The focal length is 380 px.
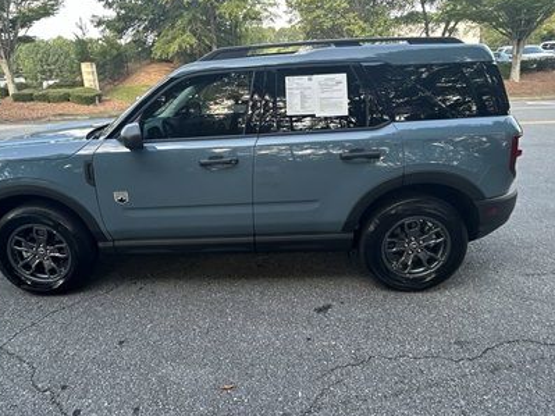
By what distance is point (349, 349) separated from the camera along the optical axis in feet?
8.16

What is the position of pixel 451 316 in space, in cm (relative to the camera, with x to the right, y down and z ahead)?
(121, 75, 283)

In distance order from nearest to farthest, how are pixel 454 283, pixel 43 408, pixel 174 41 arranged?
pixel 43 408 < pixel 454 283 < pixel 174 41

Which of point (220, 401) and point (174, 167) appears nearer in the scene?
point (220, 401)

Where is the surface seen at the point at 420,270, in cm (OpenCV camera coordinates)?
(110, 48, 309)

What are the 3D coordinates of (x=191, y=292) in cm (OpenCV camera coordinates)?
(-71, 68, 307)

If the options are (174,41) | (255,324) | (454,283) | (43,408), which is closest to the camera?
(43,408)

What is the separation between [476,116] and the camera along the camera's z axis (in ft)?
9.46

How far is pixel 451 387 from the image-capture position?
2226 mm

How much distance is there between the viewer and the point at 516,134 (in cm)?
292

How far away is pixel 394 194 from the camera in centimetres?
299

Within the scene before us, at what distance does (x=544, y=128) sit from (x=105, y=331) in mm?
11140

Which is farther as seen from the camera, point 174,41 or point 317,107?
point 174,41

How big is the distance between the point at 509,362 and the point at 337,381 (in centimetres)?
104

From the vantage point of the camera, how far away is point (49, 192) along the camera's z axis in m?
2.79

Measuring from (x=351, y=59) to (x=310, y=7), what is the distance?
74.6 feet

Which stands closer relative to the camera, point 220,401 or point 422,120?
point 220,401

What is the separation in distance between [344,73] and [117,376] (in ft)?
8.25

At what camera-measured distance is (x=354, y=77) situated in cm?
279

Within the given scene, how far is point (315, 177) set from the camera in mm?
2841

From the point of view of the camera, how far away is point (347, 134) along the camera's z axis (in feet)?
9.18

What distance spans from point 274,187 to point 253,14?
22805 mm

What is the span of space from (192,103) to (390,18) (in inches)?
978
